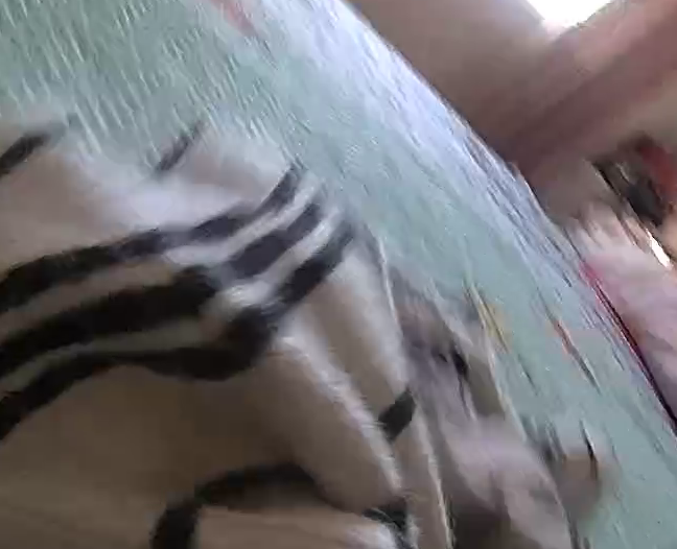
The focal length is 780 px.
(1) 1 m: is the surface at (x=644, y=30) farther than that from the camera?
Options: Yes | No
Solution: Yes
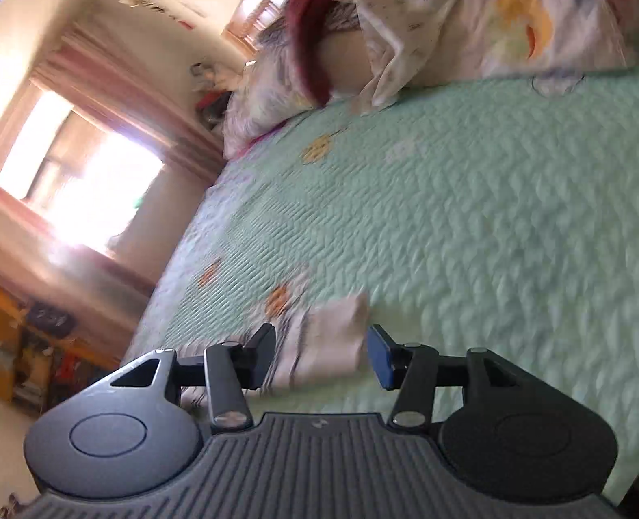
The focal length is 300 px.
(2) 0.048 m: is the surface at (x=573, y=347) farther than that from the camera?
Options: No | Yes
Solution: Yes
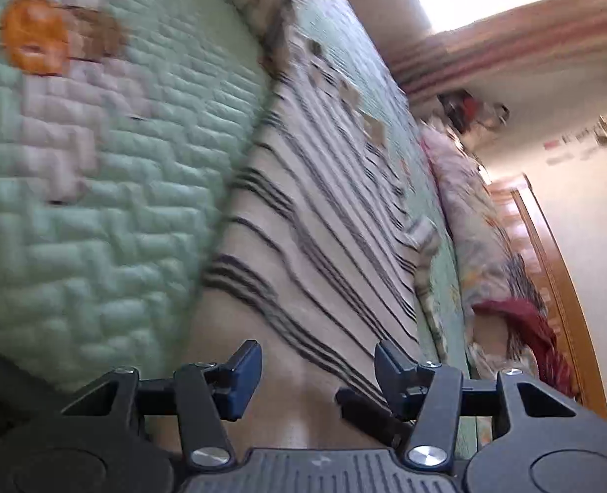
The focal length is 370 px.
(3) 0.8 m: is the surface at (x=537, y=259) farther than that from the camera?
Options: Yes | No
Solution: Yes
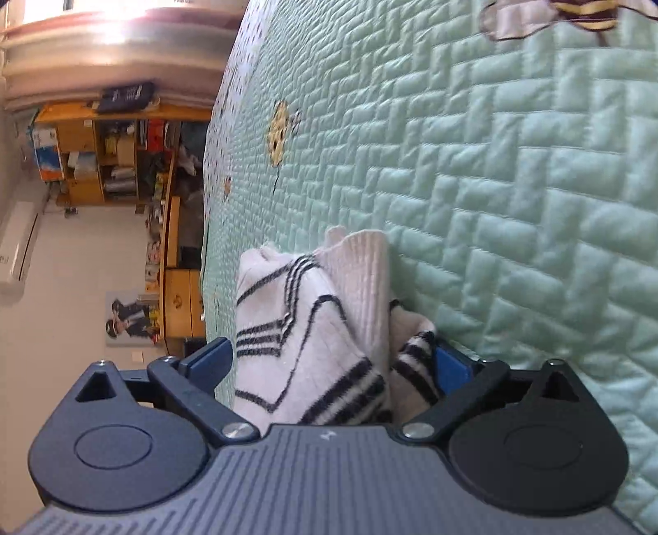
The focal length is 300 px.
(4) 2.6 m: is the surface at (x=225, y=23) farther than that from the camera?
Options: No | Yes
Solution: No
